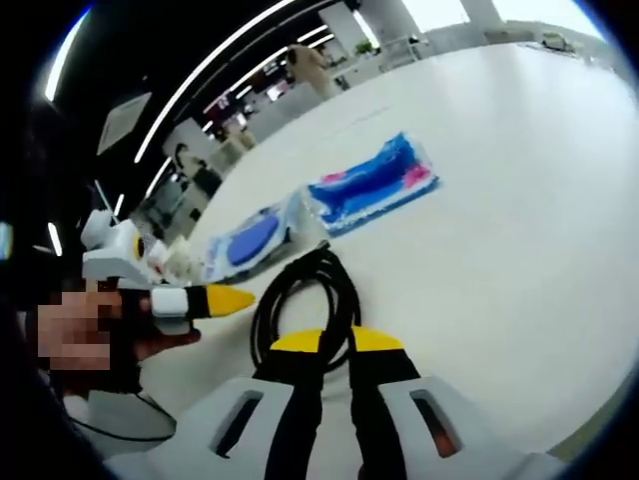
- the point at <358, 118> distance from lens: 0.429 metres
- depth to the point at <162, 233>: 3.753 metres
- the point at <260, 261> depth estimate: 0.244 metres
- the point at <437, 114>-the point at <237, 211> closer to camera: the point at <437, 114>
- the point at <488, 229> camera distance: 0.123 metres
- the point at <327, 249> to the point at <237, 211> straight line: 0.345 metres
- the point at <327, 249> depth from viewpoint: 0.202 metres
